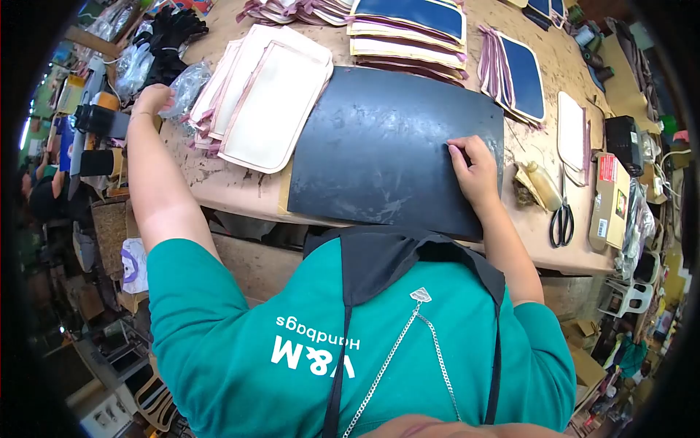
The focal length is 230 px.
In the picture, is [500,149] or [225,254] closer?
[500,149]

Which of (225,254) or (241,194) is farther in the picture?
(225,254)

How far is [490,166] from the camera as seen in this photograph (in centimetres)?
30.9

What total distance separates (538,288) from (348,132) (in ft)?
1.437

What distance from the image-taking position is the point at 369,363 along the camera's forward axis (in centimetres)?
16.8

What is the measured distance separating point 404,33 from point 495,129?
26.1cm

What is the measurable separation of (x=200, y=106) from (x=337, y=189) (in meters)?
0.347

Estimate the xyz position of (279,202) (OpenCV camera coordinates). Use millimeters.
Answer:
(-147, -26, 412)

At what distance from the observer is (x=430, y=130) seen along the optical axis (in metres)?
0.373

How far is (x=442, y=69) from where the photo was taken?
0.365m

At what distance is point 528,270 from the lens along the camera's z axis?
28.3cm

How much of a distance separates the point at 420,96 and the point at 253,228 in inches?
42.63

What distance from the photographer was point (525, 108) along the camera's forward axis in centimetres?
34.8

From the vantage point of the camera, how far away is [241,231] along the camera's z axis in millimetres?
1176

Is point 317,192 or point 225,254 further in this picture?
point 225,254

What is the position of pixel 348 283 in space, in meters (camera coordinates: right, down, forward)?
(-0.008, 0.070, 0.227)

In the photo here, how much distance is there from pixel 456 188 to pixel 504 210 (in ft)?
0.338

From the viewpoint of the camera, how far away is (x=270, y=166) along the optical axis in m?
0.377

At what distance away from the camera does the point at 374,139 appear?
380 millimetres

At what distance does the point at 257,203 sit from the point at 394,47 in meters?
0.414

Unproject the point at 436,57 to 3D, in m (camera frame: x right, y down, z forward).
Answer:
(0.154, -0.303, 0.330)
